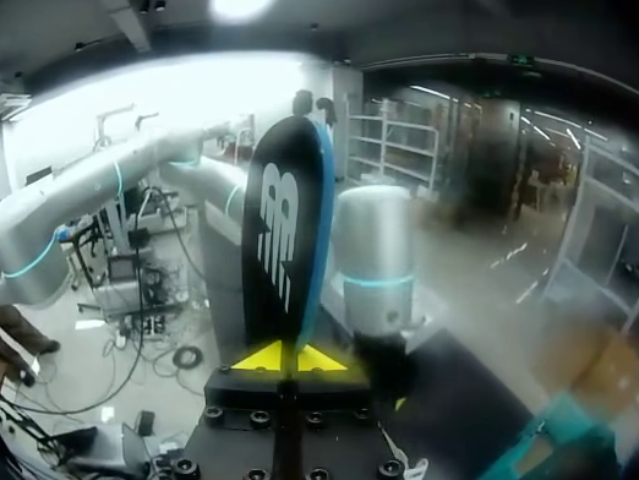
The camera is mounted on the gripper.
**Question:** Estimate the distance that separates the spot at <338, 217> and the spot at <94, 321>. Give it in cm. Round it.
**Answer:** 229 centimeters

**Question:** Compared to the spot at <490, 350>, how much farther from the lens is the spot at <235, 54>? Give it in cm. Round it.
**Answer:** 184 centimeters

**Question:** Need depth of the spot at <197, 37> from the camera. Give it in cm. Round it.
**Answer:** 295 centimeters

**Question:** Distance from the spot at <114, 235> to the spot at <197, 37>? Give it in cm. Round it.
**Answer:** 363 centimeters

**Question:** How far does the camera sit from the spot at <89, 249>? Give it in cm. Round it.
**Answer:** 238 centimeters

**Question:** Can you tell how far the spot at <114, 235> is from the camera? Give it in cm. Round it.
**Answer:** 161 centimeters

**Question:** Is the spot at <338, 217> nearer to the camera than the spot at <94, 321>, or the other way round?
**Answer:** The spot at <338, 217>

